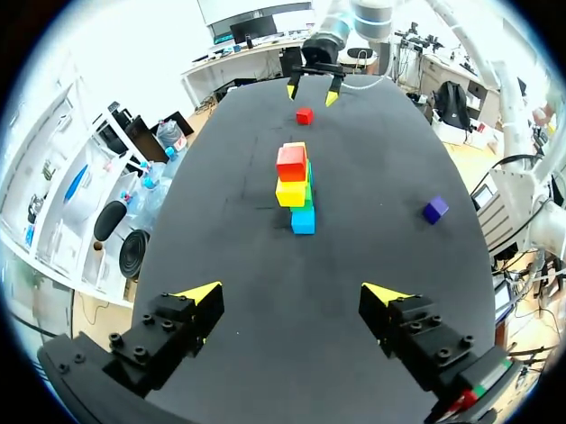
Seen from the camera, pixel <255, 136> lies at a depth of 44 cm.
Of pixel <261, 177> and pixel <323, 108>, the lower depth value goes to pixel <261, 177>.
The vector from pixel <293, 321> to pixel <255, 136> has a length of 41 cm.
